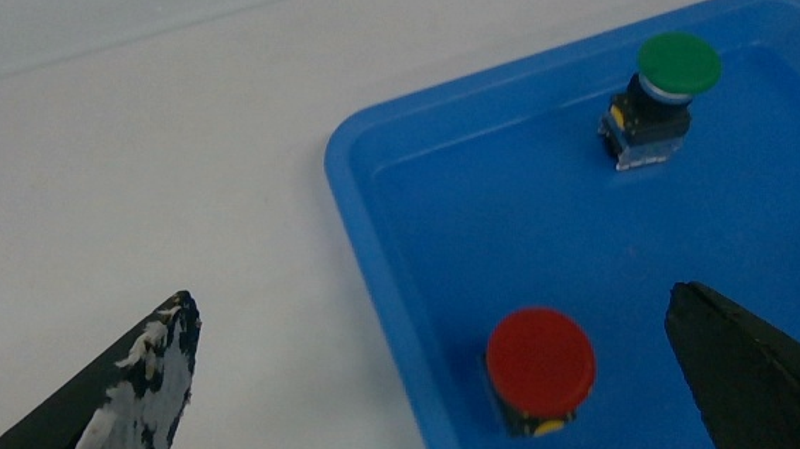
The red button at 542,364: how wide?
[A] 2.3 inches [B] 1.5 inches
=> B
